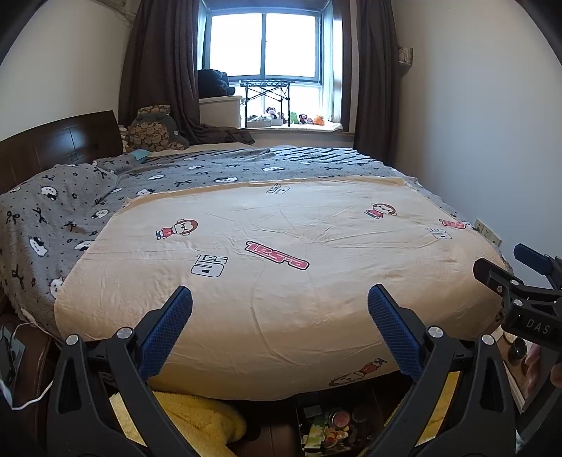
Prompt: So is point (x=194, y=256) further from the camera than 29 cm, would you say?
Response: yep

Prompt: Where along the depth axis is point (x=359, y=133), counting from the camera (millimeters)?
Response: 1755 mm

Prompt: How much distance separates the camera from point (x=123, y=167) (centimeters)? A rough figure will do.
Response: 102 cm

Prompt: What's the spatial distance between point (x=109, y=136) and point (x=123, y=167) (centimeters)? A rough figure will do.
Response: 55 cm

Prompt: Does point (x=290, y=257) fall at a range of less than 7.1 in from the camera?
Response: nope

